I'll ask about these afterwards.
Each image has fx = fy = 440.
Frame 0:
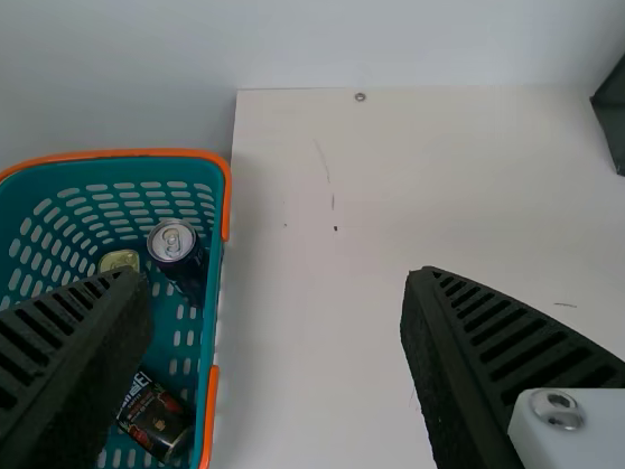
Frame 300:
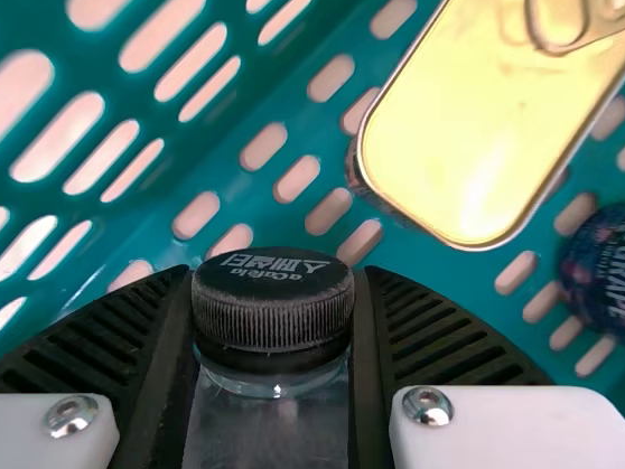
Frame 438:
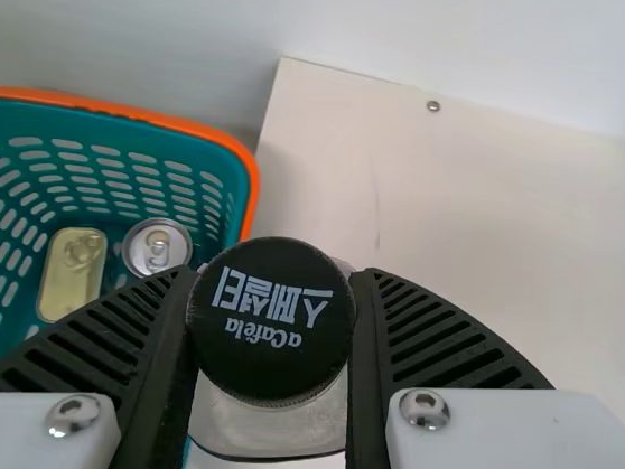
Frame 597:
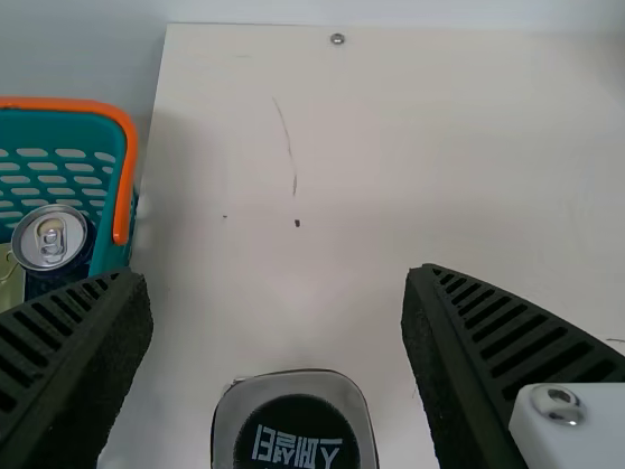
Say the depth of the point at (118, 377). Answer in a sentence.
From where the picture was taken, the point at (118, 377) is about 3.9 inches away.
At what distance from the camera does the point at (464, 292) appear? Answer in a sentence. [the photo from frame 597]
The point at (464, 292) lies at roughly 4.1 inches from the camera.
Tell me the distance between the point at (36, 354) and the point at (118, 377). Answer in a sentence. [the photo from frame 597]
The distance from the point at (36, 354) to the point at (118, 377) is 0.8 inches.
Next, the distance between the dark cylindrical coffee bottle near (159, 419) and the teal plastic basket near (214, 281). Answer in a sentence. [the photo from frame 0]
The vector from the dark cylindrical coffee bottle near (159, 419) to the teal plastic basket near (214, 281) has a length of 7.5 inches.
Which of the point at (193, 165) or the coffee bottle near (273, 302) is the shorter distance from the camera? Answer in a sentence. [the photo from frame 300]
Out of the point at (193, 165) and the coffee bottle near (273, 302), closest to the camera is the coffee bottle near (273, 302).
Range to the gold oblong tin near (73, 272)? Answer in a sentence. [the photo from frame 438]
The camera sees the gold oblong tin near (73, 272) at a depth of 17.2 inches.
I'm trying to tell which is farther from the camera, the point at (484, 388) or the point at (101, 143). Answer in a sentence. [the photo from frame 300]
Of the point at (484, 388) and the point at (101, 143), the more remote from the camera is the point at (101, 143).
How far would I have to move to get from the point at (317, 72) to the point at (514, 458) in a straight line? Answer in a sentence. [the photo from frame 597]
The point at (514, 458) lies at a distance from the point at (317, 72) of about 15.9 inches.
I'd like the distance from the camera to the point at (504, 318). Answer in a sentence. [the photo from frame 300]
Measured from the camera, the point at (504, 318) is 7.2 inches away.
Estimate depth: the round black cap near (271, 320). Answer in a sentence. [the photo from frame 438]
Relative to the camera, the round black cap near (271, 320) sits at a depth of 3.9 inches.
